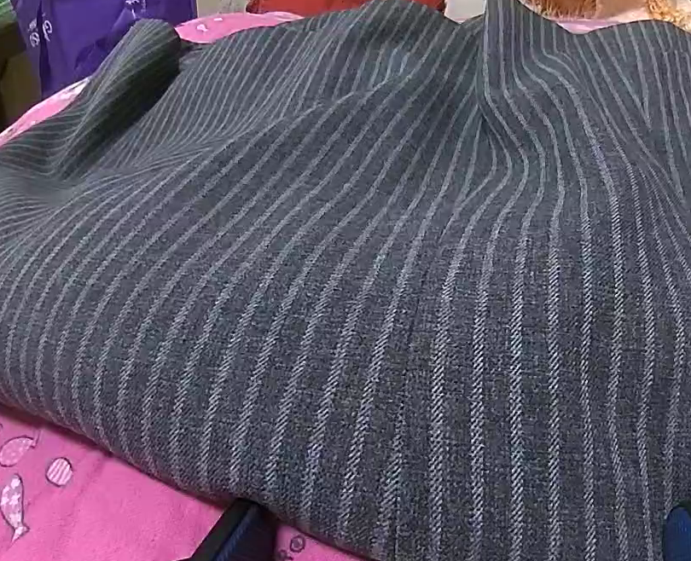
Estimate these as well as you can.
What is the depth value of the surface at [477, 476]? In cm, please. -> 9.6
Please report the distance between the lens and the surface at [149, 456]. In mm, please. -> 115
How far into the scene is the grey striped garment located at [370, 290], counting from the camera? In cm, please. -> 12.0
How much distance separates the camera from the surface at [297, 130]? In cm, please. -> 18.7
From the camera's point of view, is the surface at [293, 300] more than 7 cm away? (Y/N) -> Y
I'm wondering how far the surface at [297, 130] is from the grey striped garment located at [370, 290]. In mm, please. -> 91
